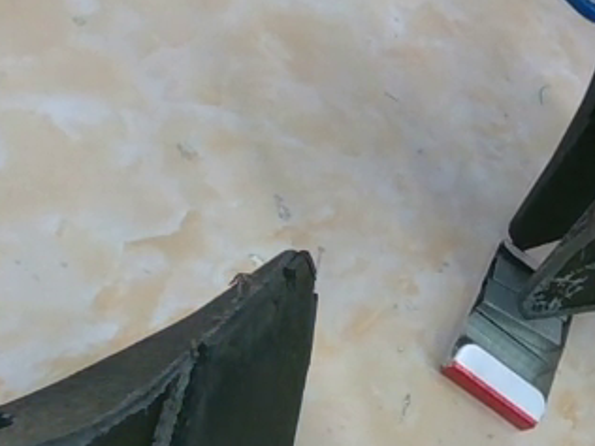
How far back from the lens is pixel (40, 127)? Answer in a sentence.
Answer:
The distance from the camera to pixel (40, 127) is 27.8 cm.
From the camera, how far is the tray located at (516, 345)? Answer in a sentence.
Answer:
From the viewpoint of this photo, the tray located at (516, 345) is 29.5 cm away.
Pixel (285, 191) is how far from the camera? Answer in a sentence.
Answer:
Pixel (285, 191) is at a depth of 30.5 cm.
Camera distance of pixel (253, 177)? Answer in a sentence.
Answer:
Pixel (253, 177) has a depth from the camera of 30.1 cm.
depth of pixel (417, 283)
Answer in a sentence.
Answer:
Looking through the camera, pixel (417, 283) is about 30.5 cm away.
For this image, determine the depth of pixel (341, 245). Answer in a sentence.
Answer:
The scene depth at pixel (341, 245) is 30.0 cm.
